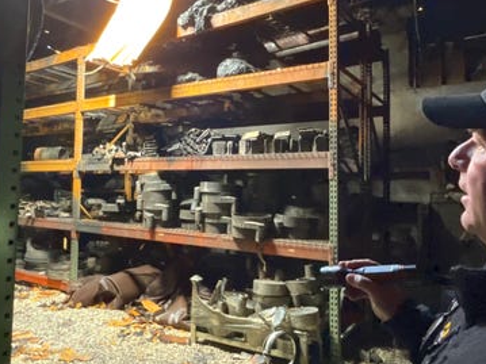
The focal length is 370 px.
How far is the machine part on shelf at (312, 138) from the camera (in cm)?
356.8
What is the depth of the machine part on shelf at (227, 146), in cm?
392.0
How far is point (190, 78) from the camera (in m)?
4.168
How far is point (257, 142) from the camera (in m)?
3.703
